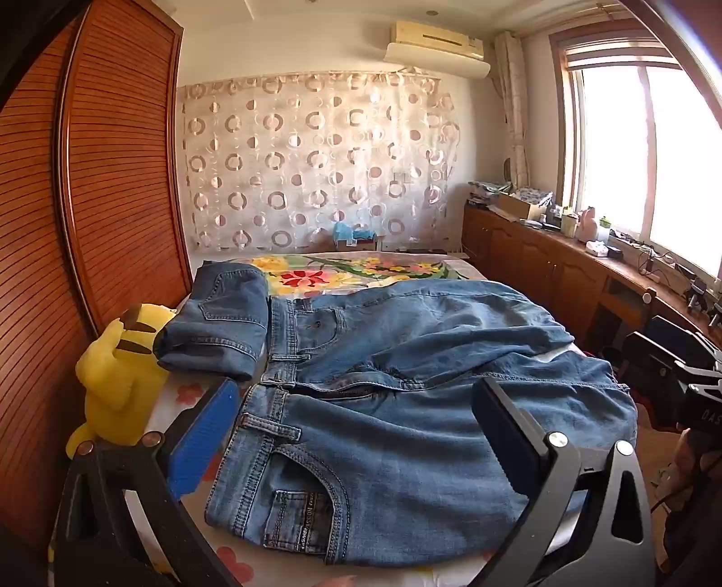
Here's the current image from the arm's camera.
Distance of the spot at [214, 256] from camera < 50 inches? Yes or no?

No.

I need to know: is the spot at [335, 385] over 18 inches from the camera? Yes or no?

No.

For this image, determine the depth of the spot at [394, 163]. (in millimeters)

It's about 2015 millimeters away.

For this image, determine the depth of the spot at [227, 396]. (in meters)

Roughly 0.096 meters.

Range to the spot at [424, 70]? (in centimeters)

164.8 centimeters.

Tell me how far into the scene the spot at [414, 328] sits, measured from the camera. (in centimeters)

It's 42.5 centimeters away.

